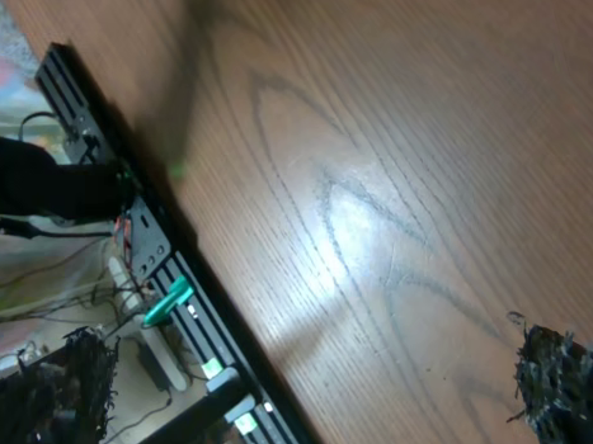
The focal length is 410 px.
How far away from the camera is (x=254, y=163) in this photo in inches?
15.09

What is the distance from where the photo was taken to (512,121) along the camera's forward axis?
10.65 inches

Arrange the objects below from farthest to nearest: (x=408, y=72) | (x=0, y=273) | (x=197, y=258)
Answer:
(x=0, y=273), (x=197, y=258), (x=408, y=72)

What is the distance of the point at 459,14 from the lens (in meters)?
0.278

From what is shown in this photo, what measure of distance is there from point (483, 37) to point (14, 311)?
218.2 centimetres

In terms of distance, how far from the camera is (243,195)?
1.298 feet

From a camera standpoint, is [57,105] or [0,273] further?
[0,273]

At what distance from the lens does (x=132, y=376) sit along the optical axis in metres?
1.895

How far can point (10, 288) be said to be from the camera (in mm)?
1696

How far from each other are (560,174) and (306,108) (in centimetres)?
19.5

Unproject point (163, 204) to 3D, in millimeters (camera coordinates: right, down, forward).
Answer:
(-144, -19, 448)

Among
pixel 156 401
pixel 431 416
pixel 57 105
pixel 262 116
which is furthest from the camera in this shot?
pixel 156 401

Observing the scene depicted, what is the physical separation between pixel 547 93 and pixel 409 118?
0.295 feet

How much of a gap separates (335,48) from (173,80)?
0.603ft

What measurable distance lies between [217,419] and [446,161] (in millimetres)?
295

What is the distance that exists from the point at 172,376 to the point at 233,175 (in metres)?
1.606

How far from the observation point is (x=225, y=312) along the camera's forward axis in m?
0.416

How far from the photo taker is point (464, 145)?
0.288 meters

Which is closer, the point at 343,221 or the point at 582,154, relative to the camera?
the point at 582,154

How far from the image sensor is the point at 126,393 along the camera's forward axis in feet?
6.333

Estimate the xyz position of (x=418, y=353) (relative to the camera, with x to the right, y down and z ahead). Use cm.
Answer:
(9.7, 10.5, 32.7)

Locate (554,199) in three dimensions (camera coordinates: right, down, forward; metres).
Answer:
(0.169, -0.015, 0.264)

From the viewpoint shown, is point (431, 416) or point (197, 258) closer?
point (431, 416)
